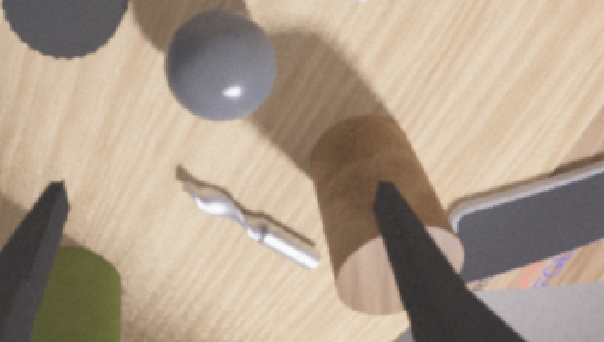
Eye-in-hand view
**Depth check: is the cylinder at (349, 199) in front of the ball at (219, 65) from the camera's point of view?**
No.

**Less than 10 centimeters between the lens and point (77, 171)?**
No.

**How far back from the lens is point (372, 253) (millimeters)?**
187 millimeters.

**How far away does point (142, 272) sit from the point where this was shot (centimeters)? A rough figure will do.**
29 centimeters.

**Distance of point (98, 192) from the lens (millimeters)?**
249 millimeters.

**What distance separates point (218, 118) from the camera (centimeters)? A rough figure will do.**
19 centimeters.

